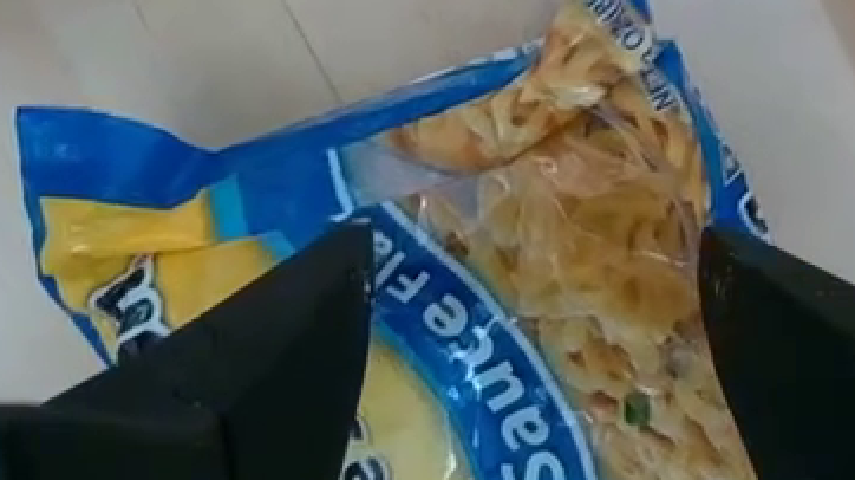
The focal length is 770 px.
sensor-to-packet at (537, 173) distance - 11 cm
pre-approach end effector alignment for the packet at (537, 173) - 0 cm left; 1 cm up
